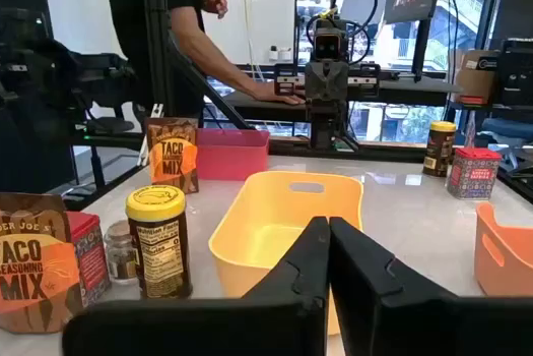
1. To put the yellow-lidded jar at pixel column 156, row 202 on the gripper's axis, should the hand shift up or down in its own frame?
Down
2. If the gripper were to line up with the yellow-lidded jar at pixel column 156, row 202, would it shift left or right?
Left
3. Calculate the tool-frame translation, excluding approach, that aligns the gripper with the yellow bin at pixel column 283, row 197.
0.033 meters left; 0.135 meters down
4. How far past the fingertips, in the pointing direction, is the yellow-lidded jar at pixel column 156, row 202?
About 0.156 meters
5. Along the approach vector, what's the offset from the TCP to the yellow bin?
About 0.319 meters
